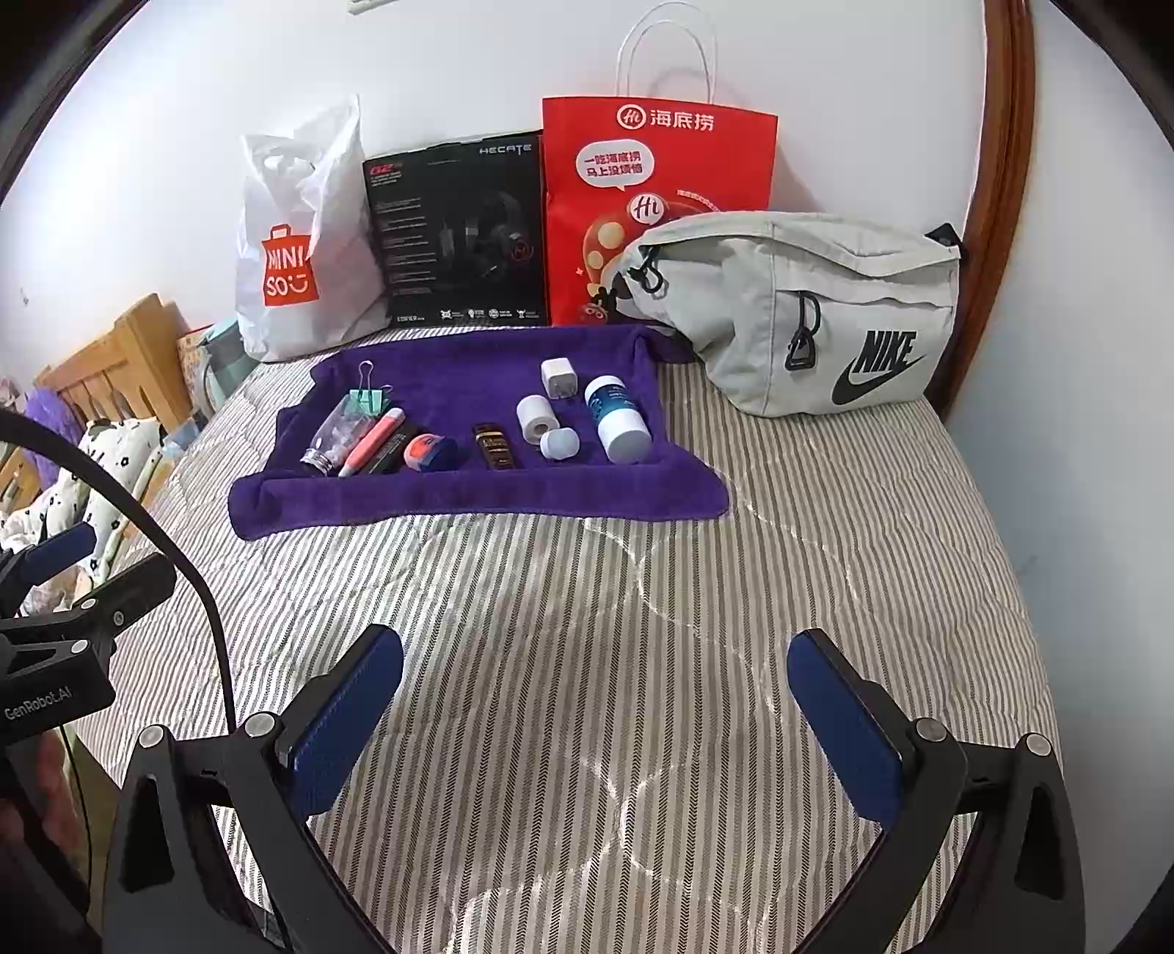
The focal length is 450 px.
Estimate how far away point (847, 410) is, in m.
0.412
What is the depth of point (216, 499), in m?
0.336
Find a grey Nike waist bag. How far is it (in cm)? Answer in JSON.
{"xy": [805, 312], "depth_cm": 31.6}
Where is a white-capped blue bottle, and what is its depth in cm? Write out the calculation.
Location: (625, 439)
Edge pixels: (597, 428), (638, 410)
Span in the image = sqrt((638 - 597)**2 + (428 - 410)**2) = 45 px
Physical span ~ 3.4 cm
Distance from the camera = focal length * physical span / span in the image = 450 * 3.4 / 45 = 34.0 cm
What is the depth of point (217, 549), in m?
0.296
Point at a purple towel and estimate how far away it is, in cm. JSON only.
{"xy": [454, 382], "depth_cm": 42.9}
